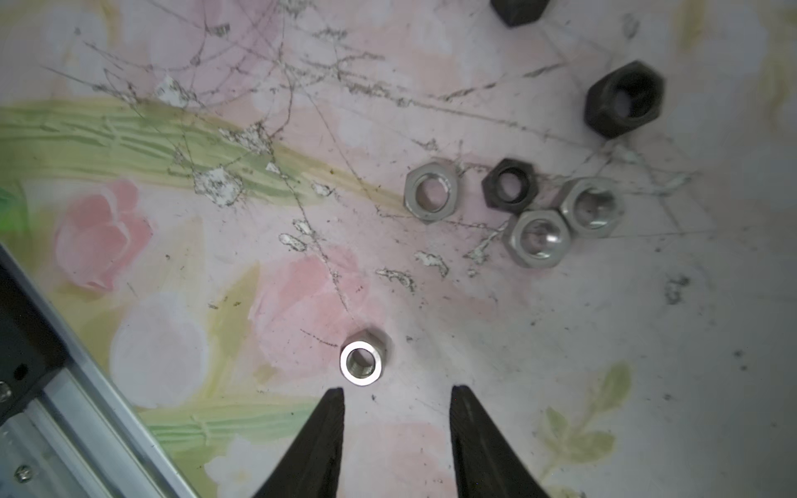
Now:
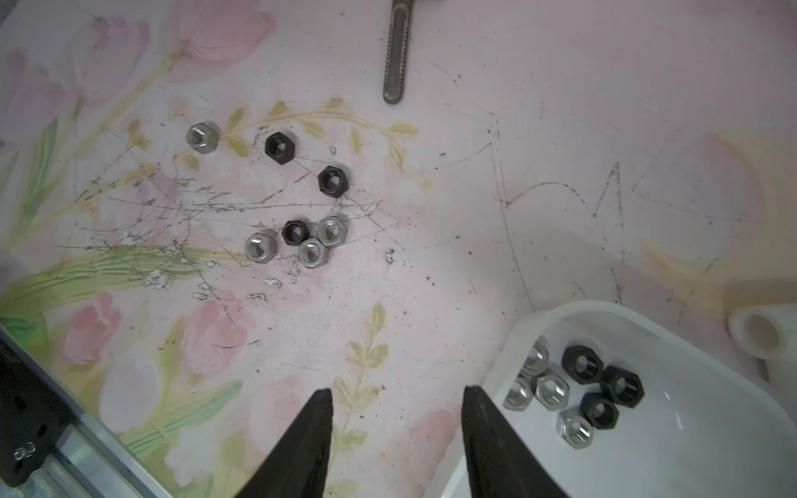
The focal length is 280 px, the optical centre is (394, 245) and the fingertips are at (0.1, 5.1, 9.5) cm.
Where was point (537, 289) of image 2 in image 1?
out of view
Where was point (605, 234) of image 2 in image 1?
out of view
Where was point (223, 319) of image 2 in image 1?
[329, 295]
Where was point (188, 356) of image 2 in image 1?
[259, 335]
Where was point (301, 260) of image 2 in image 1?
[510, 244]
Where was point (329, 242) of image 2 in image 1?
[581, 230]
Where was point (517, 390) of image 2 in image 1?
out of view
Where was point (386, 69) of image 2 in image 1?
out of view
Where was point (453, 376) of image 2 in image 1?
out of view
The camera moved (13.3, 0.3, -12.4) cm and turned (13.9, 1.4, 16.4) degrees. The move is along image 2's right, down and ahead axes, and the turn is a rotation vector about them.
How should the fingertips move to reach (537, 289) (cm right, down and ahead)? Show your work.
Same point in image 1: out of view, so can't triangulate
Depth by eye ≈ 23.4 cm
Right of the camera ≈ 12.0 cm
Down from the camera ≈ 3.4 cm
Offset = (right, down, depth) - fingertips = (12.0, 3.4, 23.4) - (0.1, 5.1, 9.5) = (11.9, -1.7, 13.9) cm
Would the fingertips close on that exact spot? no
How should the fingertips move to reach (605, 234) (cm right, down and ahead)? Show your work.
Same point in image 1: out of view, so can't triangulate
Depth by eye ≈ 23.6 cm
Right of the camera = (x - centre x) * depth / focal length = (605 - 394) * 23.6 / 280 = 17.8 cm
Down from the camera = (y - centre y) * depth / focal length = (234 - 245) * 23.6 / 280 = -0.9 cm
Offset = (right, down, depth) - fingertips = (17.8, -0.9, 23.6) - (0.1, 5.1, 9.5) = (17.7, -6.0, 14.1) cm
Would the fingertips close on that exact spot? no
